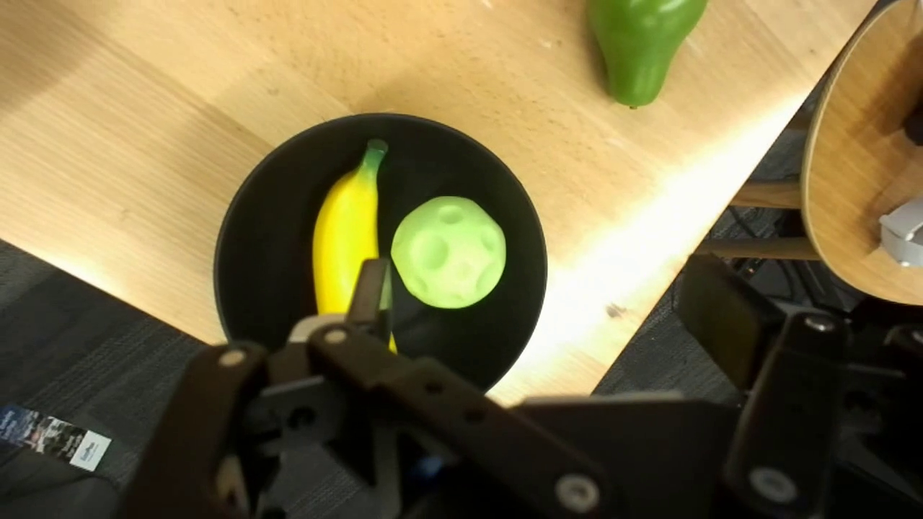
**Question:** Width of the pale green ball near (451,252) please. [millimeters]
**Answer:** 62

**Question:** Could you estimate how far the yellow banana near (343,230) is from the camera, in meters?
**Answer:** 0.295

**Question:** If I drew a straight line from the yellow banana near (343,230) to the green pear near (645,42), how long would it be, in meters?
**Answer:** 0.200

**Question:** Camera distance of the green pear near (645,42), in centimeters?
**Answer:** 29.9

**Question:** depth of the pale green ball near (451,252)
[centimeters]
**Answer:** 28.1

